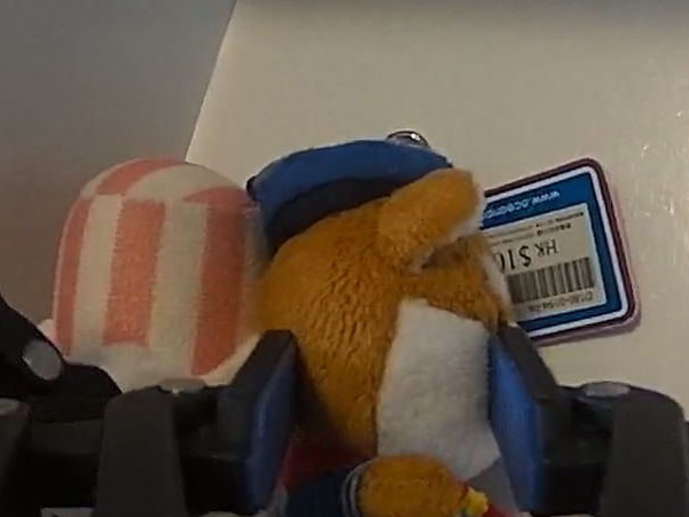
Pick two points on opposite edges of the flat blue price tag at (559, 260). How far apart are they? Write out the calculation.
True size: about 3.9 cm
Edges: (536, 175), (579, 335)
Size in the image = sqrt((579 - 536)^2 + (335 - 175)^2) = 166 px
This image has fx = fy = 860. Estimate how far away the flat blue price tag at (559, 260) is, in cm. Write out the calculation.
Depth = focal length * true size / size in the image = 860 * 3.9 / 166 = 20.2 cm
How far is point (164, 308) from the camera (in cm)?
17.1
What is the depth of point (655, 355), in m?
0.184
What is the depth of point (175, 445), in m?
0.084
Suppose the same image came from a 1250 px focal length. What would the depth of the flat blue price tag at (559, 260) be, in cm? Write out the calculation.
Depth = focal length * true size / size in the image = 1250 * 3.9 / 166 = 29.4 cm
